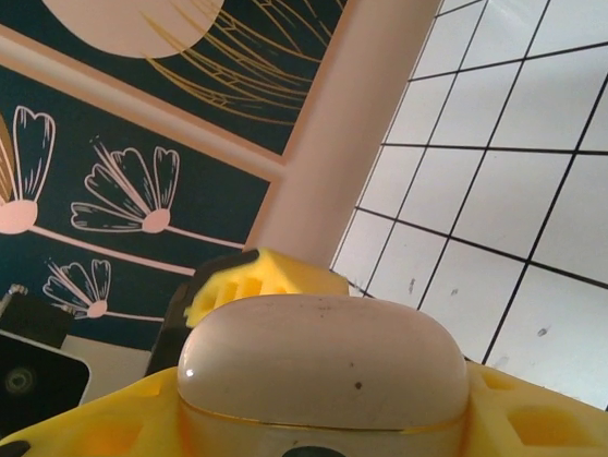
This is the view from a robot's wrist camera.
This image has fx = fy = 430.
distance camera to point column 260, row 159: 26 in
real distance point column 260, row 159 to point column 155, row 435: 24 in
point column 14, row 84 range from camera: 21 in
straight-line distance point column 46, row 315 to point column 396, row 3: 27 in
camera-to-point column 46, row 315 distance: 6 in
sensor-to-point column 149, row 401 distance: 3 in
